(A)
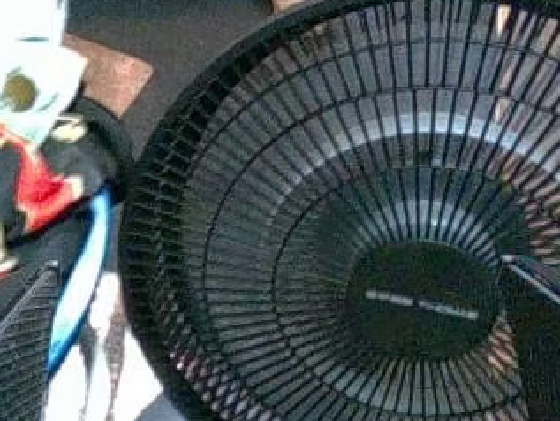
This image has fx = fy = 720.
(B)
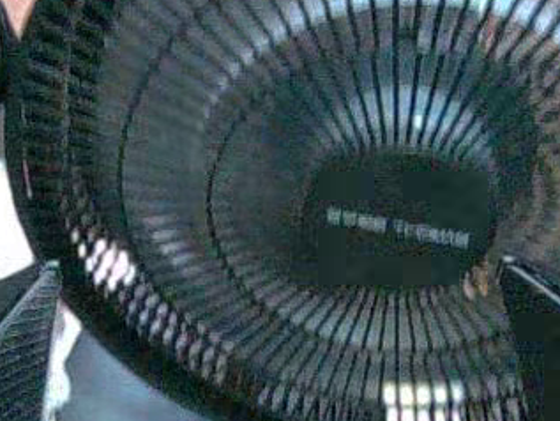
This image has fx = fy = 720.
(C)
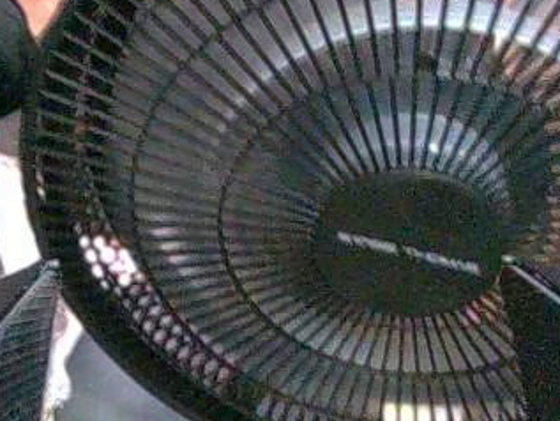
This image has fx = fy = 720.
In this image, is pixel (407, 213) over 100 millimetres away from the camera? Yep
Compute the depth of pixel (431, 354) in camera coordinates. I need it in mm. 342
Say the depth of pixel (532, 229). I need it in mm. 285
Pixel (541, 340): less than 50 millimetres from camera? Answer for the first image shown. Nope
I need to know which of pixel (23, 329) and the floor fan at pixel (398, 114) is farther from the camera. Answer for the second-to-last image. floor fan at pixel (398, 114)
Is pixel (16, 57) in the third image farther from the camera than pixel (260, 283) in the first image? Nope
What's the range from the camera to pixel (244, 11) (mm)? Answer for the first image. 1313
